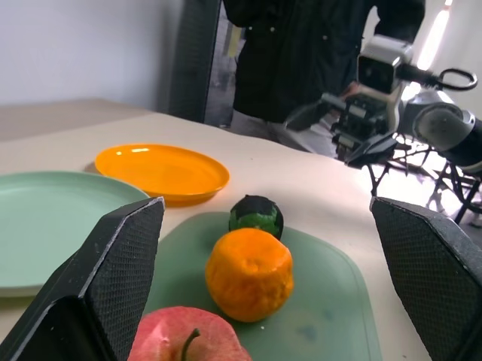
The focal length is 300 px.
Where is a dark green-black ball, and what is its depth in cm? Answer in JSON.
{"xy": [254, 212], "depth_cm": 29.3}
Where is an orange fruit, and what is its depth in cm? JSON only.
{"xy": [250, 282], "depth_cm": 20.4}
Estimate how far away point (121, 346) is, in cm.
6.7
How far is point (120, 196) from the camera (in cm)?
34.7
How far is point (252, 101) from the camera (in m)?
0.938
